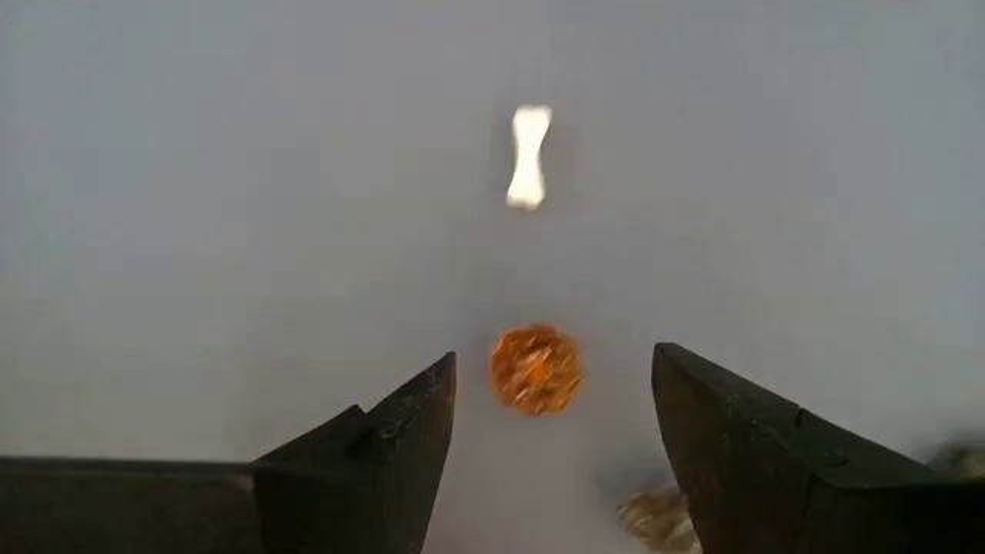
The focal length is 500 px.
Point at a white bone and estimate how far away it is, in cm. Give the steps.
Pixel: (528, 154)
Edge pixels: (525, 208), (532, 107)
Size in the image = √((532 - 525)² + (208 - 107)²) = 101 px
Physical size ≈ 2.7 cm
Depth = focal length × physical size / size in the image = 500 × 2.7 / 101 = 13.4 cm
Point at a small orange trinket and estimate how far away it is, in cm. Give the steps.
Pixel: (536, 371)
Edge pixels: (490, 370), (580, 370)
Size in the image = 580 - 490 = 90 px
Physical size ≈ 2.3 cm
Depth = focal length × physical size / size in the image = 500 × 2.3 / 90 = 12.8 cm
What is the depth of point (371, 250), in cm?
13.2
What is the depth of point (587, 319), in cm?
13.6
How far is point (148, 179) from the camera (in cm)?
12.9
